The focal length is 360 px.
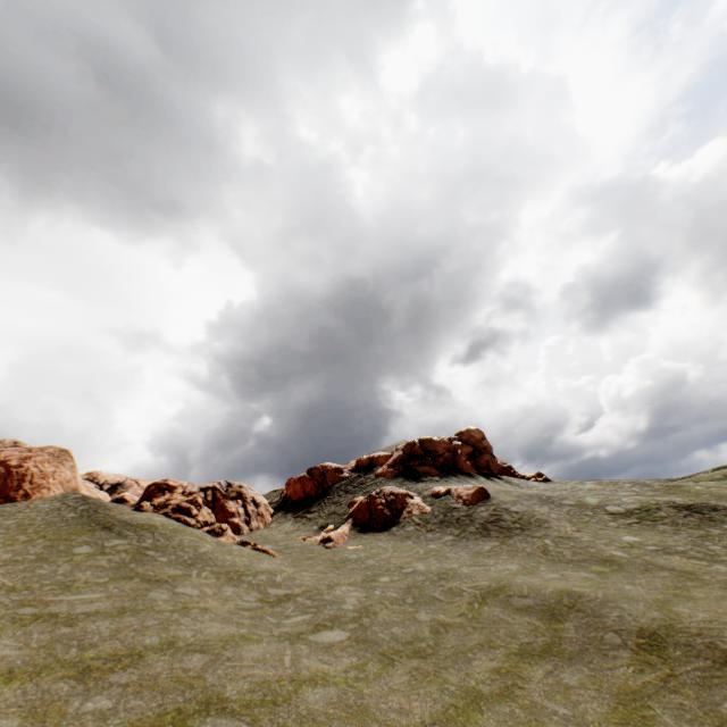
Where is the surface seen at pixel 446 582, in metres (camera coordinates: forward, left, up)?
(18.38, -4.22, -11.05)

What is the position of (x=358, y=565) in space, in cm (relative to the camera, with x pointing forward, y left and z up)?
(2238, 31, -1241)

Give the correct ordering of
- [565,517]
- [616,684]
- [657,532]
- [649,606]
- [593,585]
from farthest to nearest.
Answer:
[565,517]
[657,532]
[593,585]
[649,606]
[616,684]

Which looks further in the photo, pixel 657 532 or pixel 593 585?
pixel 657 532

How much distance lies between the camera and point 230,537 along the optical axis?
83.6 feet

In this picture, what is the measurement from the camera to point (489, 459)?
49.8 meters

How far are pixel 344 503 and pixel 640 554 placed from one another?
976 inches

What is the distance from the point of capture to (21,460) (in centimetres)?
2953

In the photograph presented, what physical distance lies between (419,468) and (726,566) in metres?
24.6

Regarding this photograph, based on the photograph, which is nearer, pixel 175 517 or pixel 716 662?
pixel 716 662

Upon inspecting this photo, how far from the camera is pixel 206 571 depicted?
59.8 feet

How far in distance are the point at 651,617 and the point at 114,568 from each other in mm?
22115

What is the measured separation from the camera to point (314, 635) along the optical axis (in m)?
13.6

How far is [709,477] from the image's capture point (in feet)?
166

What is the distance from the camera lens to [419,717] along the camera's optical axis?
9289mm

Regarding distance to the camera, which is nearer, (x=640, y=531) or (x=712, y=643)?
(x=712, y=643)

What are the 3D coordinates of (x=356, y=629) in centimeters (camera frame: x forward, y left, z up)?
(1408, 29, -1032)

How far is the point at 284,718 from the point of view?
871 cm

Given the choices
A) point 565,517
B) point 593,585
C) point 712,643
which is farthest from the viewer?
point 565,517

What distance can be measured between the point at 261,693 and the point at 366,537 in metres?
20.0

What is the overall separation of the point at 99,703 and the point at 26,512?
21655 millimetres

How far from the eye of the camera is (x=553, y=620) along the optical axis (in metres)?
13.9

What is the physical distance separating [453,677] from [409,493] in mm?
22824
